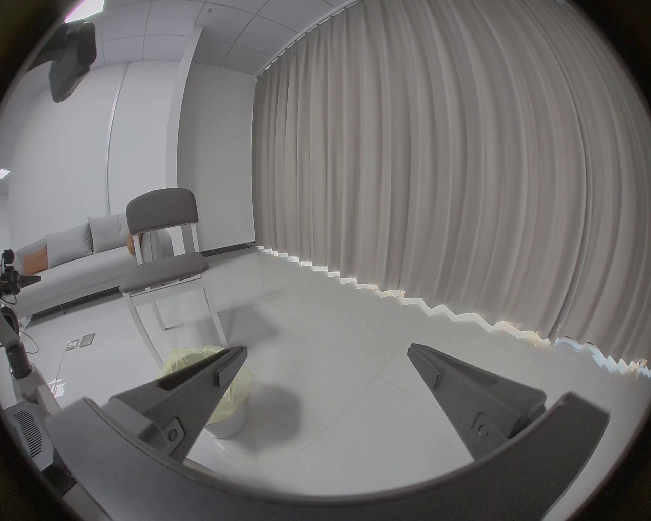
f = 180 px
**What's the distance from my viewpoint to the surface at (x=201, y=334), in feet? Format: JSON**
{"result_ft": 3}

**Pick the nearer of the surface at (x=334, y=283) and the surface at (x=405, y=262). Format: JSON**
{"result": "surface at (x=405, y=262)"}

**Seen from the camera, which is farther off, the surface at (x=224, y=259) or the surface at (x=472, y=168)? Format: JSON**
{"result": "surface at (x=224, y=259)"}

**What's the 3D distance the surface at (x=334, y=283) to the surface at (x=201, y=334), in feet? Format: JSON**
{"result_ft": 4}

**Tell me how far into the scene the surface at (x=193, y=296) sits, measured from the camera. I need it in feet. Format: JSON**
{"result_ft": 4}

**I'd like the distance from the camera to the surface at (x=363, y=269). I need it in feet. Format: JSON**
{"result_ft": 5}

